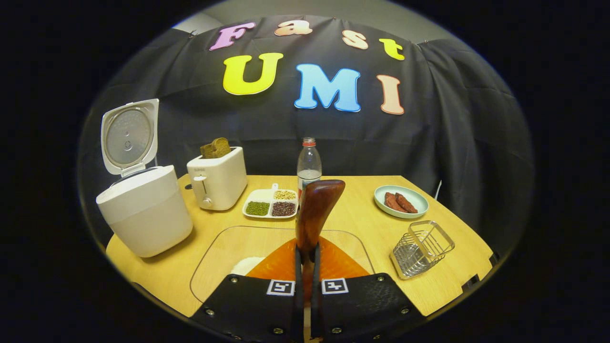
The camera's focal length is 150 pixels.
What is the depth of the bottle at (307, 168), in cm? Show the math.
Real size ~ 6.1 cm
Endpoints: (297, 168), (321, 168)
Size in pixels = 321 - 297 = 24 px
Distance from the camera = focal length * real size / size in pixels = 150 * 6.1 / 24 = 38.1 cm
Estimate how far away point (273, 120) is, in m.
0.74
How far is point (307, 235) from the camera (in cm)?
10.2
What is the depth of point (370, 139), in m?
0.78
